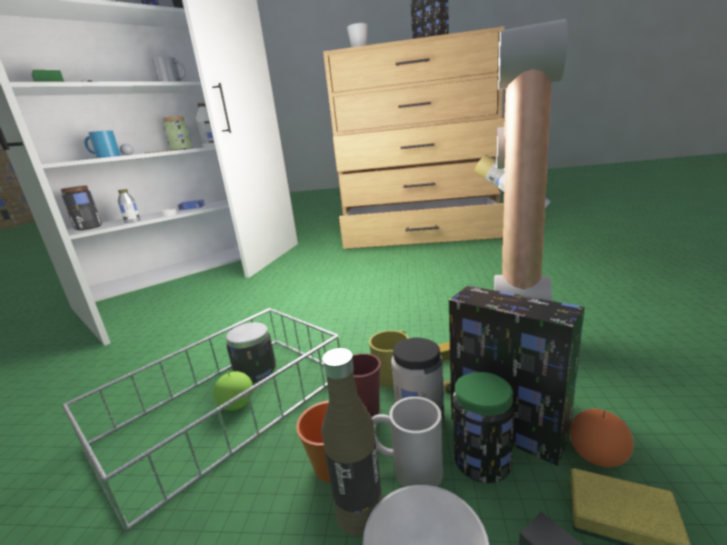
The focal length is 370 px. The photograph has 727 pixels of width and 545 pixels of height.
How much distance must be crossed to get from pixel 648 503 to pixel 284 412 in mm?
513

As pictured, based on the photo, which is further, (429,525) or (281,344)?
(281,344)

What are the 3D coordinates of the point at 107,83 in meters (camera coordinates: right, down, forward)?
(-0.813, -0.602, 1.183)

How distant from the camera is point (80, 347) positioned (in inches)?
38.41

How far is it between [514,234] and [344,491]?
0.525m

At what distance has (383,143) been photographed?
4.738 ft

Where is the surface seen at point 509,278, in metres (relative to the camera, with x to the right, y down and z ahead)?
(0.286, 0.012, 0.730)

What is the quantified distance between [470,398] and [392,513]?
6.50 inches

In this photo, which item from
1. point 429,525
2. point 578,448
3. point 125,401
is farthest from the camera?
point 125,401

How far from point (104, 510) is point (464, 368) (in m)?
0.541

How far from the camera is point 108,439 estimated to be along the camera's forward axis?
2.108 ft

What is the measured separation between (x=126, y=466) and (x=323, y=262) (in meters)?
1.016

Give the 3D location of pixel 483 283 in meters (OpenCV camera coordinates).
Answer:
(0.352, 0.033, 1.096)

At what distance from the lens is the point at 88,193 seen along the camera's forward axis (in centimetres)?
126.7

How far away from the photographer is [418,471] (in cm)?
47.6

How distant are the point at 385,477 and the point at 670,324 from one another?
0.707m

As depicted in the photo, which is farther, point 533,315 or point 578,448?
point 578,448

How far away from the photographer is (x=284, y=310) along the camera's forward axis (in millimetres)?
1064

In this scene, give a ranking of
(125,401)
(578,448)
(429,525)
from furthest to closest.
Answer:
(125,401), (578,448), (429,525)

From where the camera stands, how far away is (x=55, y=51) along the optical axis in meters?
1.226

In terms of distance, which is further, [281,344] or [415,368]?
[281,344]

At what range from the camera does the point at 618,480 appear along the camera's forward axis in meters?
0.447

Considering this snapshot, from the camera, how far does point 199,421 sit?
1.731ft
